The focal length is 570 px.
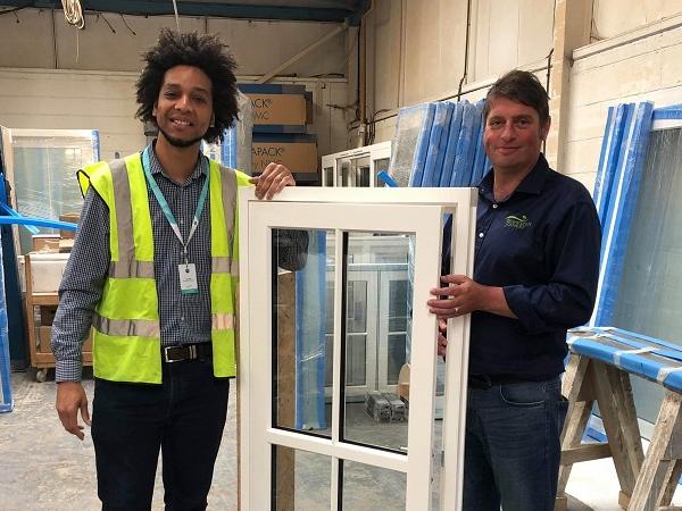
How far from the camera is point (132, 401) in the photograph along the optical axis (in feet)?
4.00

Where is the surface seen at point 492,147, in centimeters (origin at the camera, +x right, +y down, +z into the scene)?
(30, -22, 115)

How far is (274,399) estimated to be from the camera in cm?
129

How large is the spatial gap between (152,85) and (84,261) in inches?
16.8

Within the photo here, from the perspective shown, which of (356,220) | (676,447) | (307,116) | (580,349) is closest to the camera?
(356,220)

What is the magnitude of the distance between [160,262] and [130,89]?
5529mm

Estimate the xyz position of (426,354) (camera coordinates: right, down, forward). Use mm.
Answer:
(159, 184, 1062)

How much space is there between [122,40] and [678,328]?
5.97m

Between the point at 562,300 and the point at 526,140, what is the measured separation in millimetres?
321

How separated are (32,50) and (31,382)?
3.88 m

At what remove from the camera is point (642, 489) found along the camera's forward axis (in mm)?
1603

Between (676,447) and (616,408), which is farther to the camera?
(616,408)

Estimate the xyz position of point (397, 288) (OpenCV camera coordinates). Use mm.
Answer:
(125, 75, 1277)

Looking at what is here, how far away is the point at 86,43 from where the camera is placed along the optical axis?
240 inches

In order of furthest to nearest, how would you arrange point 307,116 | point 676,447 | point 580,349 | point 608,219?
point 307,116, point 608,219, point 580,349, point 676,447

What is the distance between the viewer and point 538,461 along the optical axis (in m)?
1.15

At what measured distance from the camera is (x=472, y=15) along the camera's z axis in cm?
399

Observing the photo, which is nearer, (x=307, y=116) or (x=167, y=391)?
(x=167, y=391)

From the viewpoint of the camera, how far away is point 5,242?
3.78m

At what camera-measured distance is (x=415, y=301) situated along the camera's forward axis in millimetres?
1058

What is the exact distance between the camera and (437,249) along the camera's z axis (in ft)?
3.37

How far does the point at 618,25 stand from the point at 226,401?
239 cm

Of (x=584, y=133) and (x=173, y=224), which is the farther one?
(x=584, y=133)
